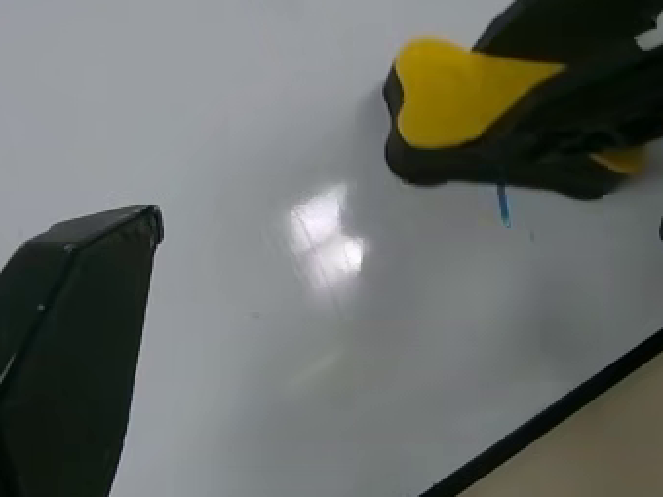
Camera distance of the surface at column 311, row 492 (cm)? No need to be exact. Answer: approx. 19 cm
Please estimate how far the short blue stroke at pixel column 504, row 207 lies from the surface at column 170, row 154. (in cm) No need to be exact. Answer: approx. 9 cm
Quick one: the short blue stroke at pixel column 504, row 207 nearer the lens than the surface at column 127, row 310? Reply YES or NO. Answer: NO
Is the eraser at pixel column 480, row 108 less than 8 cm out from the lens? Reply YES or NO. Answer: NO
